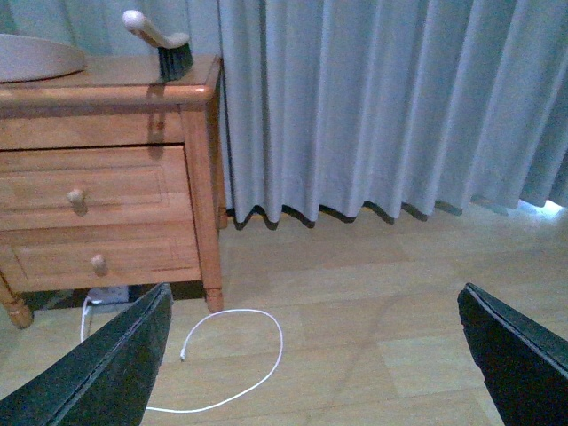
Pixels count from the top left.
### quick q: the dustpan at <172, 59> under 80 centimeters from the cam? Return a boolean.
true

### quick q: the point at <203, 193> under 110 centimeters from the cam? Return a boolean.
true

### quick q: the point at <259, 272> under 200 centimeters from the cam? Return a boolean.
true

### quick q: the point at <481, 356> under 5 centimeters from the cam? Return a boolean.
false

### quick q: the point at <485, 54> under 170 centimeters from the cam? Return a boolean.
true

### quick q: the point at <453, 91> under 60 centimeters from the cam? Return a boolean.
false

